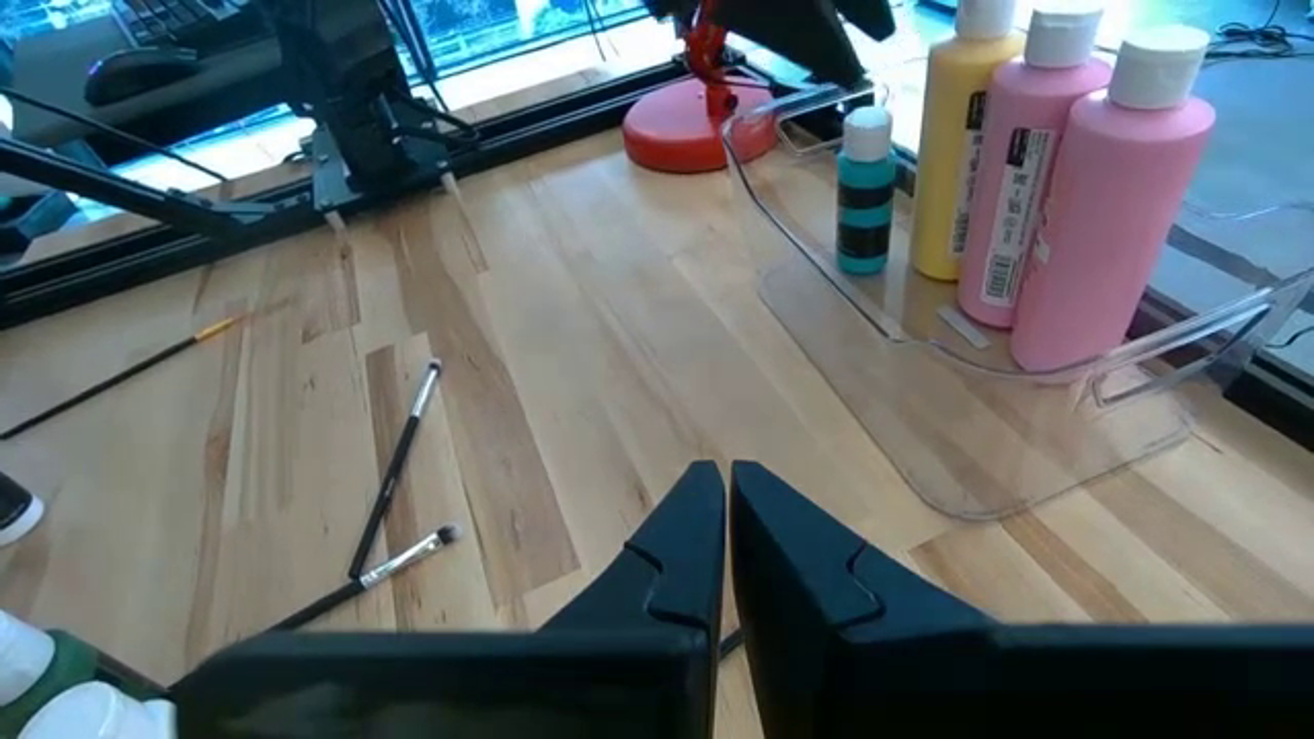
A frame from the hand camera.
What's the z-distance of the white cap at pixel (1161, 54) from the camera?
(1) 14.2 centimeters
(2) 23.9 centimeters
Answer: 2
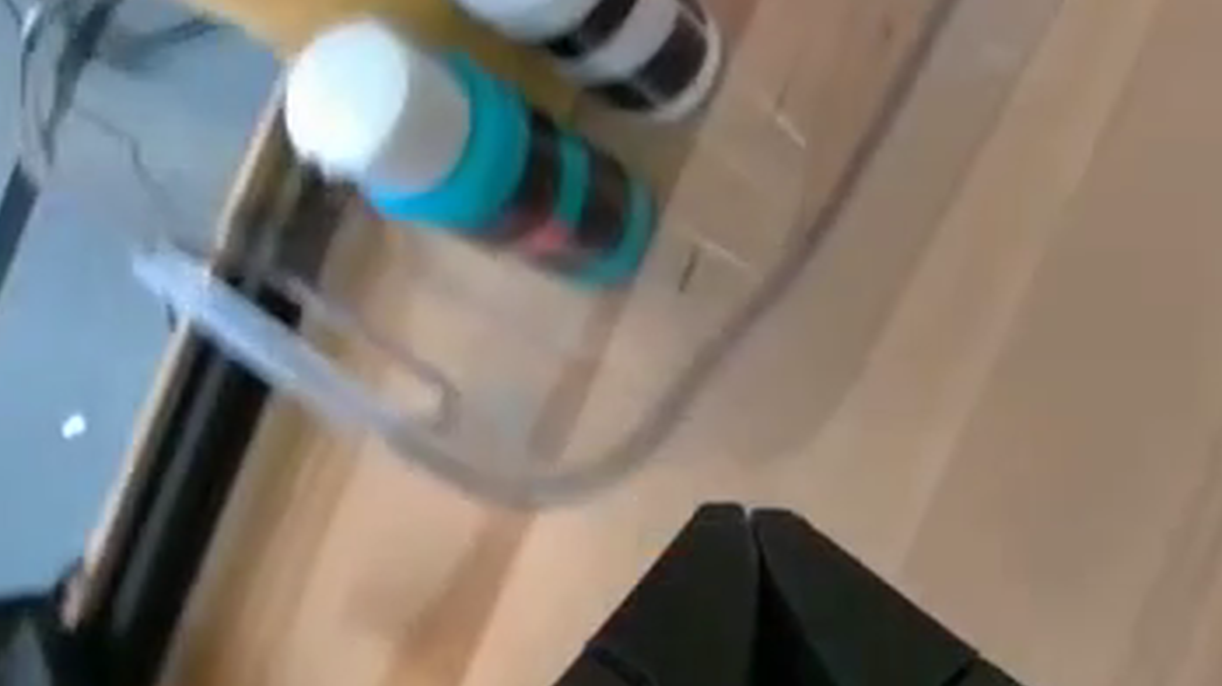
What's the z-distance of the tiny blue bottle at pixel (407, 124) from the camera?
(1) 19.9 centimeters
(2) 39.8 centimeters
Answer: 1
